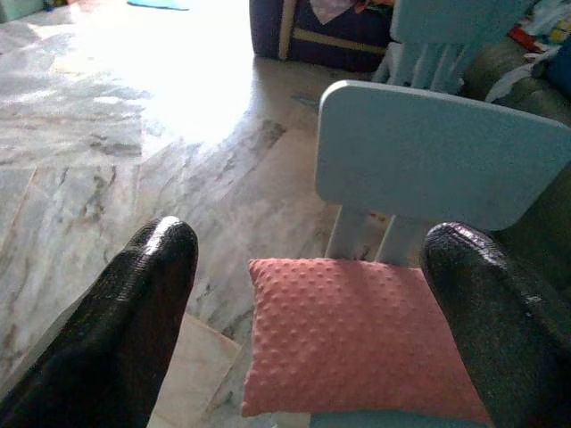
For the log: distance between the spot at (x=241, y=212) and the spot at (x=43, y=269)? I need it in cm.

54 cm

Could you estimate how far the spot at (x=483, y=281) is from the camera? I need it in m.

0.08 m

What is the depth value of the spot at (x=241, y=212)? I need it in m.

1.13 m

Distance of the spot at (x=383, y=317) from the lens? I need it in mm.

542 mm

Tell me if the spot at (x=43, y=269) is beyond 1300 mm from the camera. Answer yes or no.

no

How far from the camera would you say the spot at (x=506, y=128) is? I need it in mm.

490 mm

